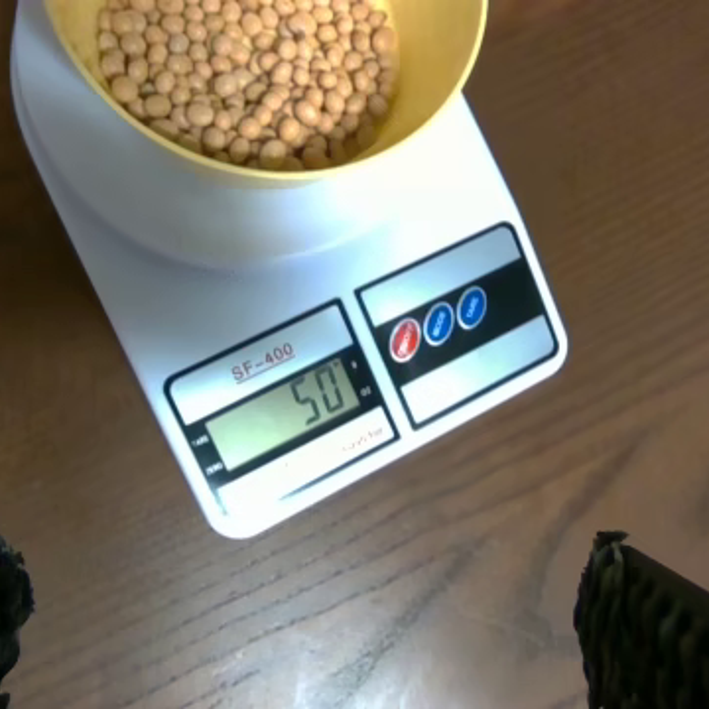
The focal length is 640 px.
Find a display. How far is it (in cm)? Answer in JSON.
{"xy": [312, 396], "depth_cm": 22.5}
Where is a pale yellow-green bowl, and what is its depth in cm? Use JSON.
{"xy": [430, 30], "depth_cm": 20.0}
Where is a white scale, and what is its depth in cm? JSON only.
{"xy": [325, 347], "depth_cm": 22.5}
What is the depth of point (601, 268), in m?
0.273
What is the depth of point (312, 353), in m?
0.224
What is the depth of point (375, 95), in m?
0.209
